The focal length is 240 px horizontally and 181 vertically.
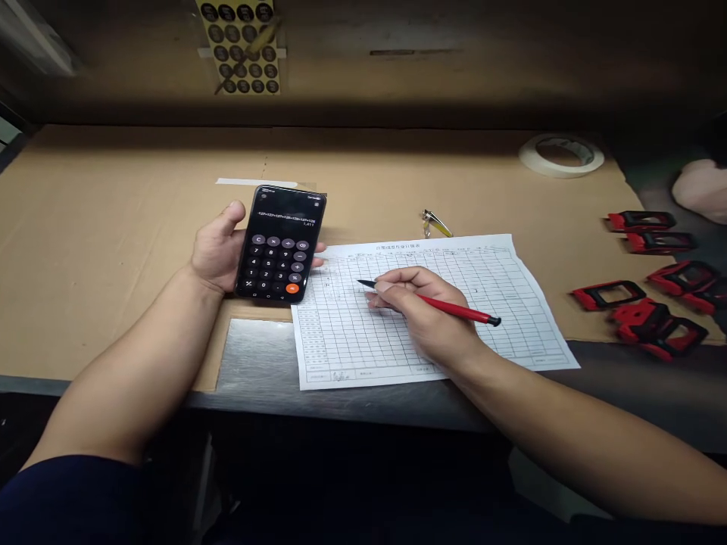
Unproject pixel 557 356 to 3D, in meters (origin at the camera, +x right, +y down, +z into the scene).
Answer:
(0.201, 0.122, 0.337)

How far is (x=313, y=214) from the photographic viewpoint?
0.25 metres

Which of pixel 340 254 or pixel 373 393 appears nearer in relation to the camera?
pixel 373 393

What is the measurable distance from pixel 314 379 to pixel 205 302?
147 mm

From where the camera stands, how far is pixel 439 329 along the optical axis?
215 millimetres

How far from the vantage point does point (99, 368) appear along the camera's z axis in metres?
0.15

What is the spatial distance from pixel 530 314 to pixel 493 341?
67 mm

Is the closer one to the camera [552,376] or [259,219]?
[259,219]

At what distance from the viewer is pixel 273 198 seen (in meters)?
0.23

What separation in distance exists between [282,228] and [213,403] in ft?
0.85

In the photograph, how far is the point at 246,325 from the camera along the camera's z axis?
0.855 feet

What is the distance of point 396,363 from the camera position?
274mm

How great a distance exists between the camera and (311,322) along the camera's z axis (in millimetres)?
261

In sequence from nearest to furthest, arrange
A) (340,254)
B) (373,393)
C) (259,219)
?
(259,219)
(373,393)
(340,254)

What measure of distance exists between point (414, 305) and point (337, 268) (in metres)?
0.13

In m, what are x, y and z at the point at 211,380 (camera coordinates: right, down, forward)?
(-0.161, 0.157, 0.230)

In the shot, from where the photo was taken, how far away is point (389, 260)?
1.088 ft

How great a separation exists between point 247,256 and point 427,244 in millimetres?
233

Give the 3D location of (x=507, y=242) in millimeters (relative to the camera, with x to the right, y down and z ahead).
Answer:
(178, -52, 378)

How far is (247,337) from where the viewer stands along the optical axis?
0.845ft

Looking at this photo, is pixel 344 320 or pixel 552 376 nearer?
pixel 344 320

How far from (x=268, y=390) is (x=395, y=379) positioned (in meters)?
0.13

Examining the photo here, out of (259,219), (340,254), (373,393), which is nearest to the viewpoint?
(259,219)
